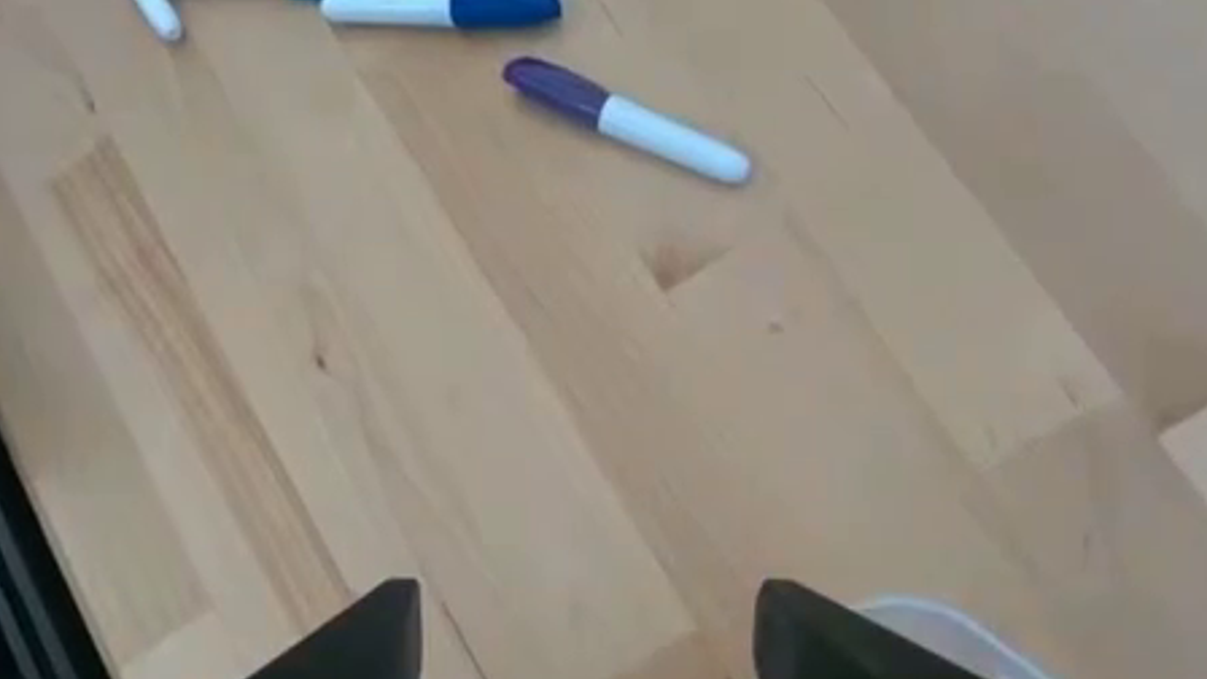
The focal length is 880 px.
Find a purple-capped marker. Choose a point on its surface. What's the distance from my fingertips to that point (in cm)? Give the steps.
Where the fingertips would meet: pixel (610, 614), depth ≈ 10.9 cm
Purple-capped marker: pixel (540, 79), depth ≈ 28.9 cm
Ahead = object depth − fingertip depth = 28.9 − 10.9 = 18.0 cm
Right of the fingertips ≈ -0.6 cm
Down from the fingertips ≈ -14.6 cm
Distance = √(ahead² + right² + down²) = √(18.0² + (-0.6)² + (-14.6)²) = 23.2 cm
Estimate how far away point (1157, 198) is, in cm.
25.7
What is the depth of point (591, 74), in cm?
29.7
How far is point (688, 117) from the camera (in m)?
0.288
